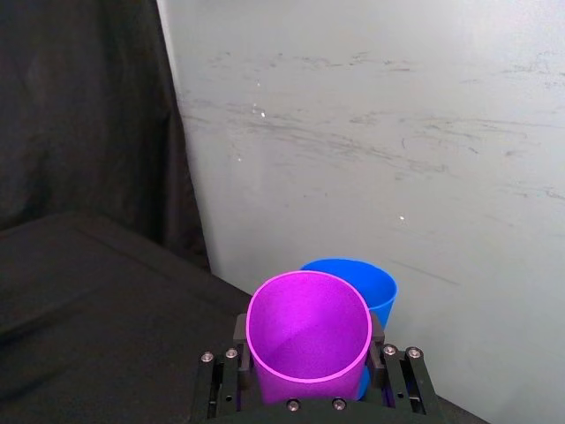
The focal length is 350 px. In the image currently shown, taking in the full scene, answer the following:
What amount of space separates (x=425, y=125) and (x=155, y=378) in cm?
48.5

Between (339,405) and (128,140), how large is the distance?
82.0 centimetres

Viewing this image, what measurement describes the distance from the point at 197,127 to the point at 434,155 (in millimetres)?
594

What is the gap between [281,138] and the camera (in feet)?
2.341

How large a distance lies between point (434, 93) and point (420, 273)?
0.303m

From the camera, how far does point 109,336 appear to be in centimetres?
42.4

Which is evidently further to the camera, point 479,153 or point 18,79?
point 18,79

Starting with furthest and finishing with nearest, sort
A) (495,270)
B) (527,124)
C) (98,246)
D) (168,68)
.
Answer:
(168,68), (98,246), (495,270), (527,124)

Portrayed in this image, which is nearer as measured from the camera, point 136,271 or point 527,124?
point 527,124

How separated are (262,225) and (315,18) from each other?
46.5 cm

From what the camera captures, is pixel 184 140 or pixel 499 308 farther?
pixel 184 140

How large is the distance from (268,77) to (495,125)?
40.9 cm

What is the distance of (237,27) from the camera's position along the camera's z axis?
68.7cm

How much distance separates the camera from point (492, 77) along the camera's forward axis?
1.438 feet

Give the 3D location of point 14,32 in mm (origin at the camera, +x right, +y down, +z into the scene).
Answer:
(-468, -316, 604)

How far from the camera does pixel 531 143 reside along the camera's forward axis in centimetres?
43.6

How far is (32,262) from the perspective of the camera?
22.58 inches

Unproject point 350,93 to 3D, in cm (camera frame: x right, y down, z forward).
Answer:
(11.5, -19.8, 57.6)

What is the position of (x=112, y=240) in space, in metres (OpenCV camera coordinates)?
(-0.310, 0.051, 0.633)

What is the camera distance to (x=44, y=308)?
471 millimetres

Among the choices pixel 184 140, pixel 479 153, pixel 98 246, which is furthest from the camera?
pixel 184 140

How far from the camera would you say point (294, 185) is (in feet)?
2.416

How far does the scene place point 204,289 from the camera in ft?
1.649
